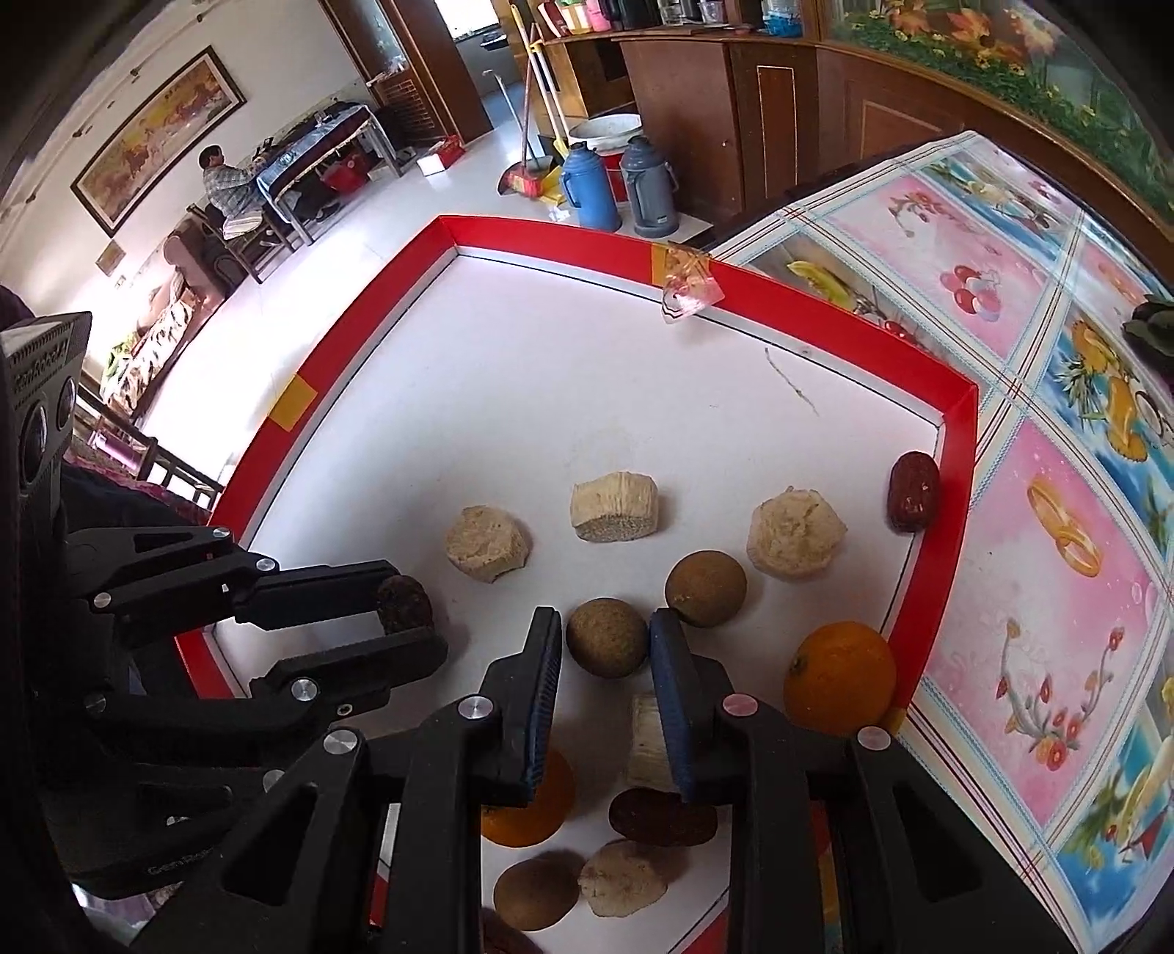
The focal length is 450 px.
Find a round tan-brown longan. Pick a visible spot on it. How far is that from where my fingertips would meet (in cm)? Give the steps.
Where the fingertips would meet: pixel (602, 630), depth ≈ 12.9 cm
Round tan-brown longan: pixel (607, 637), depth ≈ 11.2 cm
Ahead = object depth − fingertip depth = 11.2 − 12.9 = -1.7 cm
Right of the fingertips ≈ 0.1 cm
Down from the fingertips ≈ -0.3 cm
Total distance = √(ahead² + right² + down²) = √((-1.7)² + 0.1² + (-0.3)²) = 1.7 cm
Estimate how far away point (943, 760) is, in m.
0.098
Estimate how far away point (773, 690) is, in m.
0.118
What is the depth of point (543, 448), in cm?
16.2
